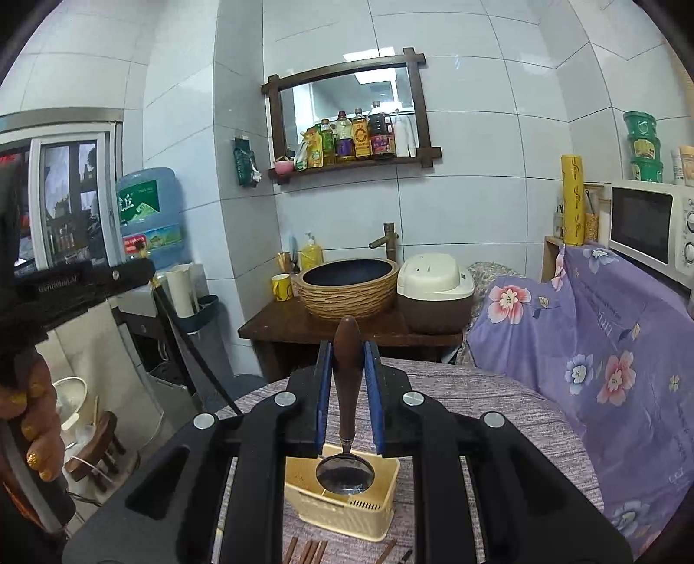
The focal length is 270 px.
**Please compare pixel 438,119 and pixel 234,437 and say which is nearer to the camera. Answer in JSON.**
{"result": "pixel 234,437"}

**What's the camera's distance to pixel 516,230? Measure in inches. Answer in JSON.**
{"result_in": 39.9}

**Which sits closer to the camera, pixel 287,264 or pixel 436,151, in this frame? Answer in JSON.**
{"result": "pixel 436,151"}

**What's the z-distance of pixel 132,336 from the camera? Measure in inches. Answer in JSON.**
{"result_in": 33.1}

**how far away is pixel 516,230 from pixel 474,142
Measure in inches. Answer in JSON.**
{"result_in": 17.0}

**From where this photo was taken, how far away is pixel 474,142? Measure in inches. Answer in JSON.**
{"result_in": 37.0}

